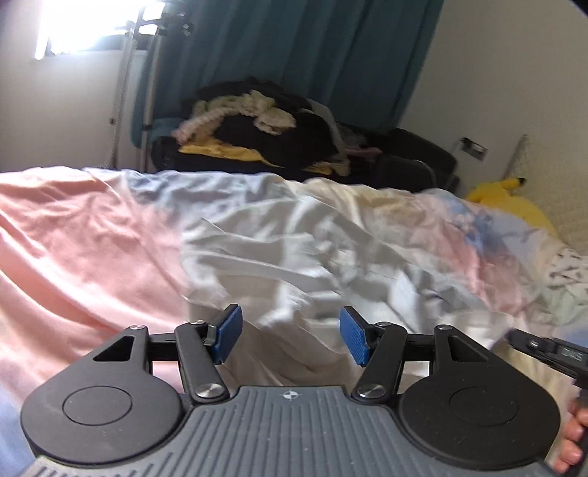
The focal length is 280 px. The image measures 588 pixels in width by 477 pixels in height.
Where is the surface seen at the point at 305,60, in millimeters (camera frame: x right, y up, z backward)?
(86, 1031, -1274)

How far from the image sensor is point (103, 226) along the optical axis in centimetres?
26.0

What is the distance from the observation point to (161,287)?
0.235 meters

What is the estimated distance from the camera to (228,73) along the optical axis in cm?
120.7

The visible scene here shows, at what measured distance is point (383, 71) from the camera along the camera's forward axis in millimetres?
1477

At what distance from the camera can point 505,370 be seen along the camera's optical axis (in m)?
0.057

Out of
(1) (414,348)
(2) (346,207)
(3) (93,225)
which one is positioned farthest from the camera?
(2) (346,207)

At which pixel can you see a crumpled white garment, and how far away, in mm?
(279, 257), 295 mm

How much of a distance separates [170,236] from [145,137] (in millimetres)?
935

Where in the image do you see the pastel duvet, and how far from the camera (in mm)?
(85,235), 243 mm

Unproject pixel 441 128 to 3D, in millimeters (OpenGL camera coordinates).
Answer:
(985, 776, -1491)

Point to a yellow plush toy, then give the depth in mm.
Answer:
(511,198), 799 mm

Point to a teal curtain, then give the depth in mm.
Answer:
(294, 51), 1232 mm

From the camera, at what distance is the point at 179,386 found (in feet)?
0.539

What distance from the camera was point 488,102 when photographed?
1.146 metres

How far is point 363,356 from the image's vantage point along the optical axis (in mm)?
99

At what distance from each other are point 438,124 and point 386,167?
853 millimetres

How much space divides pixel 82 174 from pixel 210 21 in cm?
117.5

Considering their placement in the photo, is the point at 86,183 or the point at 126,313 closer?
the point at 126,313

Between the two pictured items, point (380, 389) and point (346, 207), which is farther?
point (346, 207)

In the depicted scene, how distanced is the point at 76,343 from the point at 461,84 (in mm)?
2023
